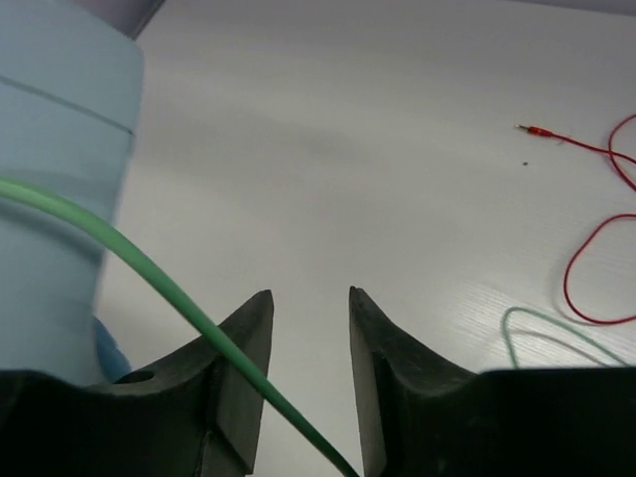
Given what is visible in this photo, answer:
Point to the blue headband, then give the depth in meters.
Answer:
(53, 180), 0.077 meters

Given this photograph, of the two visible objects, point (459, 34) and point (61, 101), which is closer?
point (61, 101)

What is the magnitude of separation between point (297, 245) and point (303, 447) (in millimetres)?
202

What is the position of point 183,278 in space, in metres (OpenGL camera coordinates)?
(-0.154, -0.046, -0.473)

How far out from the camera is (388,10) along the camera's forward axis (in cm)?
56.2

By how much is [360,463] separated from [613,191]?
13.82 inches

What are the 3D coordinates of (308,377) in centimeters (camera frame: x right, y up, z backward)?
(-0.9, -13.4, -39.5)

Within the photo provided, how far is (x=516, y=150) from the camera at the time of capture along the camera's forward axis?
43.4cm

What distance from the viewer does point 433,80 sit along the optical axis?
1.632 ft

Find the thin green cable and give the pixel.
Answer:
(177, 305)

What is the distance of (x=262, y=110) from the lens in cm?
54.6

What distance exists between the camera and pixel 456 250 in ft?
1.339

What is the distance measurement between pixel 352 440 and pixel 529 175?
1.030 ft

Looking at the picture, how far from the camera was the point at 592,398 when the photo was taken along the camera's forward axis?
3.1 cm

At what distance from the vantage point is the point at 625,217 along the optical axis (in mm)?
380

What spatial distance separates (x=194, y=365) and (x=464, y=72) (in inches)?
20.01

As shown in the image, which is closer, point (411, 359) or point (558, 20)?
point (411, 359)

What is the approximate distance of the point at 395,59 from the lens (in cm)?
52.5

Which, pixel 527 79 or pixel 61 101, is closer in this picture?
pixel 61 101
